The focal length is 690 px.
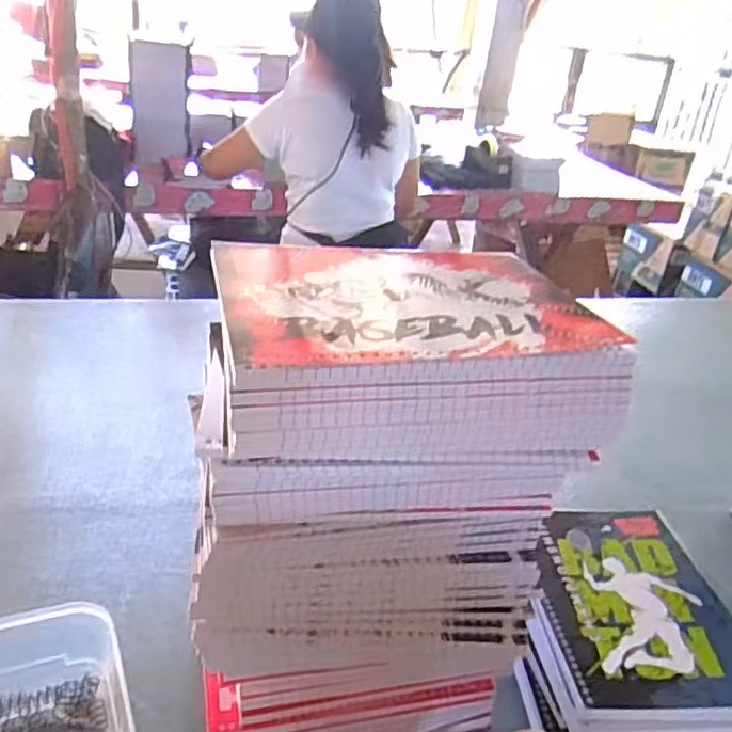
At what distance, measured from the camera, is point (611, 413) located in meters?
0.350

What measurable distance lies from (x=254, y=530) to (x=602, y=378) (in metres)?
0.196

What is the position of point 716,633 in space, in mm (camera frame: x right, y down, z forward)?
(252, 192, 496)

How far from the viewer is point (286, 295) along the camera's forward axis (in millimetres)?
361

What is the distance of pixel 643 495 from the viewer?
80.0 cm

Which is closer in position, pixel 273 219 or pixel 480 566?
pixel 480 566

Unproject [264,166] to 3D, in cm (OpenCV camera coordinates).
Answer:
(-30.4, -59.4, 205.8)

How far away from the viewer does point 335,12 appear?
159.3 centimetres

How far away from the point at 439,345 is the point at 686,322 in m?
1.359

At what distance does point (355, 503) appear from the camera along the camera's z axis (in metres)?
0.373

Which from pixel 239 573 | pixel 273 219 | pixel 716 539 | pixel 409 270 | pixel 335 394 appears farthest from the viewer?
pixel 273 219

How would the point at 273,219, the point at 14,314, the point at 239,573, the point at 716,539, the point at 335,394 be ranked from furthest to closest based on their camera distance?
the point at 273,219
the point at 14,314
the point at 716,539
the point at 239,573
the point at 335,394

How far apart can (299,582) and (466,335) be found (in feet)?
0.552

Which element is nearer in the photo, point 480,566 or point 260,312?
point 260,312

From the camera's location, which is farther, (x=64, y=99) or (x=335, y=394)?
(x=64, y=99)

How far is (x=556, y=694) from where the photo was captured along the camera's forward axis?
473mm

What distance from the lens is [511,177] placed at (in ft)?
8.361

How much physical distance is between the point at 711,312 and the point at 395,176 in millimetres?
834

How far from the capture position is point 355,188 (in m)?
1.748

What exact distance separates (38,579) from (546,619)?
17.39 inches

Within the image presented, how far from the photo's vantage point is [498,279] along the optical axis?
1.359 feet

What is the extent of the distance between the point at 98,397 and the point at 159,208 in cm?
128.8

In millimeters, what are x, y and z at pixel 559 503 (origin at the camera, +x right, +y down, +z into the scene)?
(237, 168, 843)
